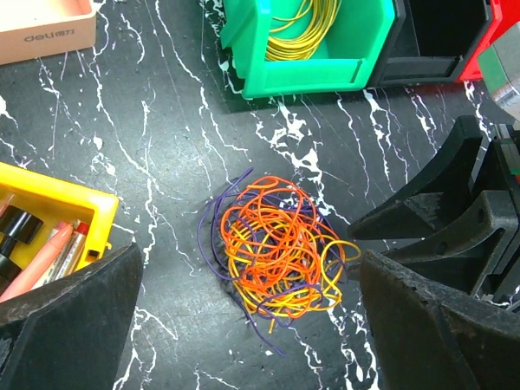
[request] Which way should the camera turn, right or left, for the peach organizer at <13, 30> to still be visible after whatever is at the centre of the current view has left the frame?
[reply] Left
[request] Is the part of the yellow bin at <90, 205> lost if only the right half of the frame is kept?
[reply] Yes
